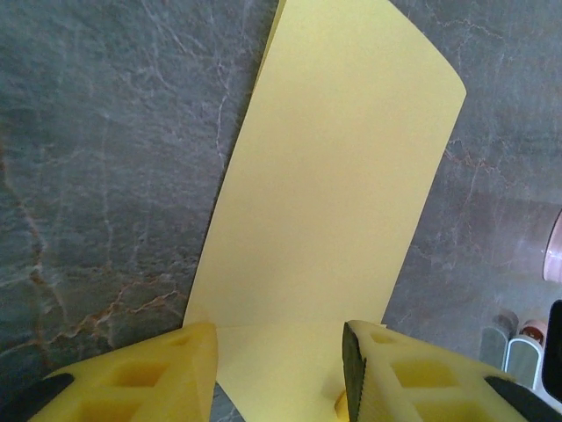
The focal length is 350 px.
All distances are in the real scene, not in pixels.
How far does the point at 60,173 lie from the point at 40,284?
22mm

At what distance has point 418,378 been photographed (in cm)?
7.1

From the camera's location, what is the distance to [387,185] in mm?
137

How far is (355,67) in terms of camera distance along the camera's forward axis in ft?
0.359

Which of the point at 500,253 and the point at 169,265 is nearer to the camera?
the point at 169,265

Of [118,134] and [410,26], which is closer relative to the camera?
[118,134]

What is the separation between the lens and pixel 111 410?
0.197 ft

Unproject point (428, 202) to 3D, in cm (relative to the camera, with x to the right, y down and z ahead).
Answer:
(7.2, -0.4, 16.3)

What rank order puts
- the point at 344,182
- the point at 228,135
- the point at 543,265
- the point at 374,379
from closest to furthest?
the point at 374,379
the point at 228,135
the point at 344,182
the point at 543,265

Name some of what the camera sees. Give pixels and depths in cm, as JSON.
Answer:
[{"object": "folded yellow paper", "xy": [334, 176], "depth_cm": 11.4}]

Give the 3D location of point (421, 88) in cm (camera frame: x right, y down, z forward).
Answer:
(5.8, -5.0, 13.8)

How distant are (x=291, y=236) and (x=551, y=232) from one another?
1.311 ft

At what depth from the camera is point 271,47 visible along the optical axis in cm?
8.8

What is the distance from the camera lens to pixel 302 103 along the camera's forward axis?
0.323ft

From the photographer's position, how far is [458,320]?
0.232m

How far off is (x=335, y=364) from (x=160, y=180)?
105mm

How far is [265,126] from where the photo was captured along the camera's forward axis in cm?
9.2

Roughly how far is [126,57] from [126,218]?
32 millimetres
